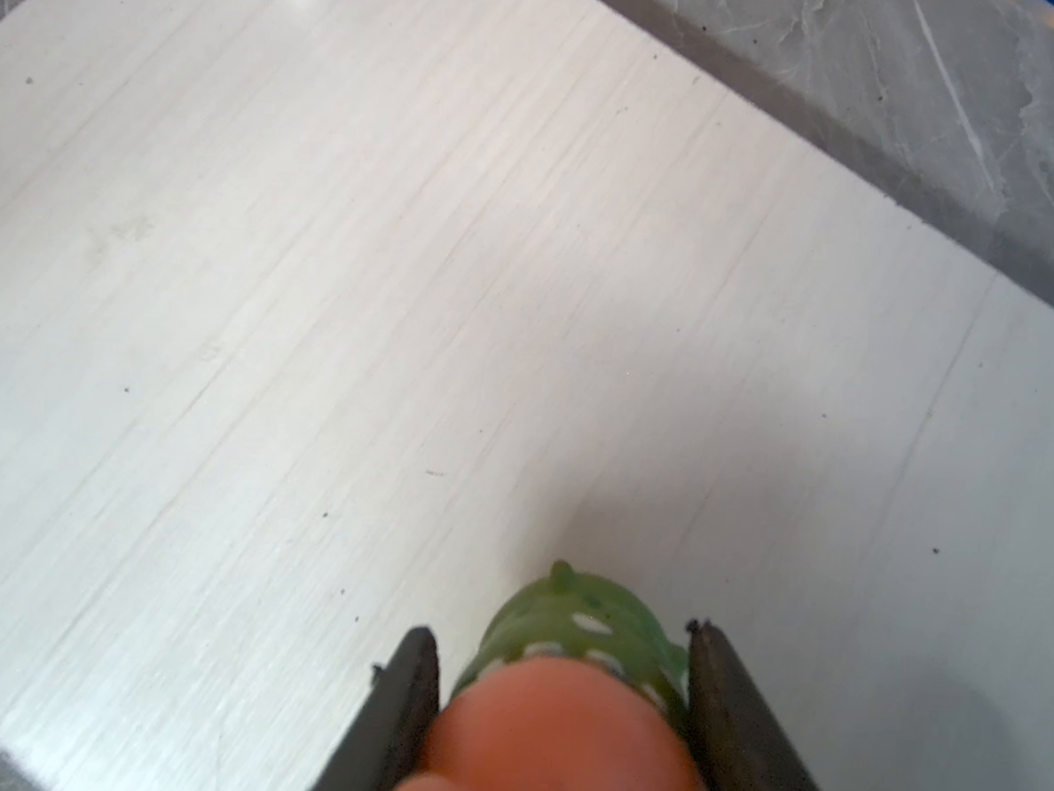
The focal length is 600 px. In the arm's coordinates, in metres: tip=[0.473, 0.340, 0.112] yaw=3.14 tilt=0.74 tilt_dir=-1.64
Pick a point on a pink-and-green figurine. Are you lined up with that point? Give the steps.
Pink-and-green figurine: pixel (562, 753)
Going straight down, the gripper lands at: (557, 658)
Error right in the picture ~ 0.000 m
Error up in the picture ~ -0.003 m
Picture right, in the arm's axes = (cos(yaw), sin(yaw)) = (cos(3.14), sin(3.14)) = (-1.000, 0.002)
Picture up, in the arm's axes = (-sin(yaw), cos(yaw)) = (-0.002, -1.000)
Move = error right * picture right + error up * picture up = 0.000 * (-1.000, 0.002) + (-0.003) * (-0.002, -1.000) = (0.000, 0.003) m
New position = tip + move = (0.473, 0.340) + (0.000, 0.003) = (0.473, 0.343) m
Length of the move = sqrt(0.000**2 + 0.003**2) = 0.003 m
Lined up (within 0.02 m)? 0.003 < 0.02, so yes
